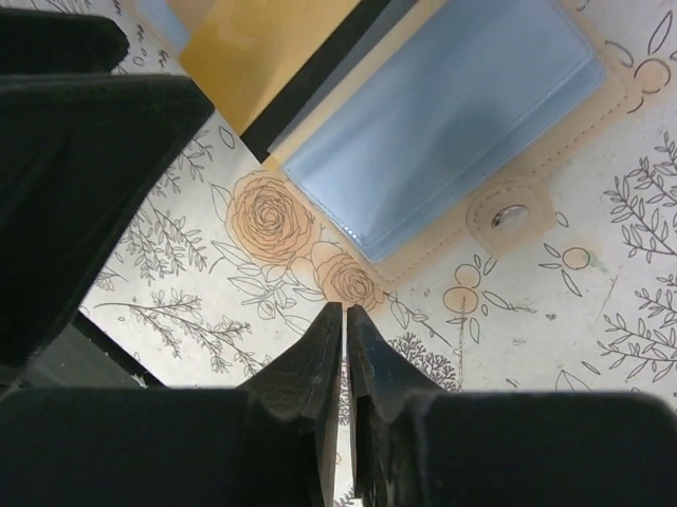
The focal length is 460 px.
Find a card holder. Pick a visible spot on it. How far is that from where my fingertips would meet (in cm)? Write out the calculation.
Where the fingertips would meet: pixel (343, 315), depth ≈ 14.9 cm
Card holder: pixel (495, 68), depth ≈ 13.3 cm
Ahead = object depth - fingertip depth = 13.3 - 14.9 = -1.6 cm
Right of the fingertips ≈ 4.5 cm
Down from the fingertips ≈ -7.4 cm
Distance = √(ahead² + right² + down²) = √((-1.6)² + 4.5² + (-7.4)²) = 8.8 cm
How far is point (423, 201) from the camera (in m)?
0.158
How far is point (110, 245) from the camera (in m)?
0.112
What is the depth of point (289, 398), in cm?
7.5
